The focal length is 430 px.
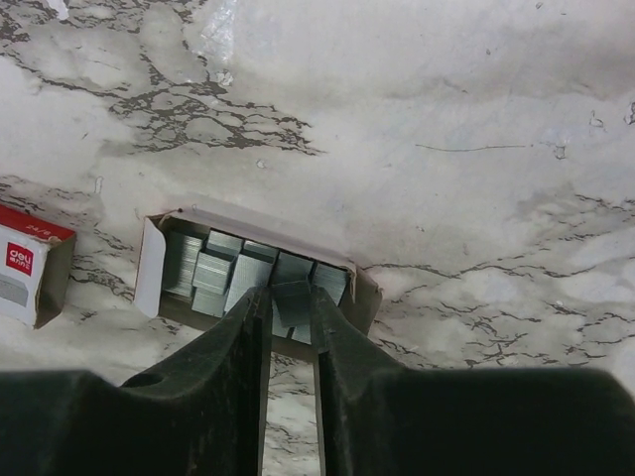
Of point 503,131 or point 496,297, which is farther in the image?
point 496,297

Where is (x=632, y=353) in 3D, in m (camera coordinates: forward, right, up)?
(0.173, 0.125, -0.046)

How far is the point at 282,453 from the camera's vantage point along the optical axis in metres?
0.197

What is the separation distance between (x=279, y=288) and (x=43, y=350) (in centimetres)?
11.1

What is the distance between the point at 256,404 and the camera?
0.110 meters

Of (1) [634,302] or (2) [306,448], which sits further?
(2) [306,448]

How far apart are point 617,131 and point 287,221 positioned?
0.112 meters

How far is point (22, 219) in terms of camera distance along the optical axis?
0.149 m

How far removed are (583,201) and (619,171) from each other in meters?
0.014

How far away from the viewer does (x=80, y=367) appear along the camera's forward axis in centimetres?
18.1

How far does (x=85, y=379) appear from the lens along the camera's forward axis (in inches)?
1.34

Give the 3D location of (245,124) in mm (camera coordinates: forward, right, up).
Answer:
(142, -24, 37)

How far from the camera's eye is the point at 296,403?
185mm

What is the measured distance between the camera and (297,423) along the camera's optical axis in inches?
7.48

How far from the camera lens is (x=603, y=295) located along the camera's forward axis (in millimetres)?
163

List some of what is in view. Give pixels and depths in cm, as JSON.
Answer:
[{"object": "staples", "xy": [228, 267], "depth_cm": 14.5}, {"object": "small open tray", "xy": [151, 268], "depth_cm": 14.1}]

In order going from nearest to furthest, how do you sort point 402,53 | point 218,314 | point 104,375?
1. point 402,53
2. point 218,314
3. point 104,375

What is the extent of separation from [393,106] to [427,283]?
66mm
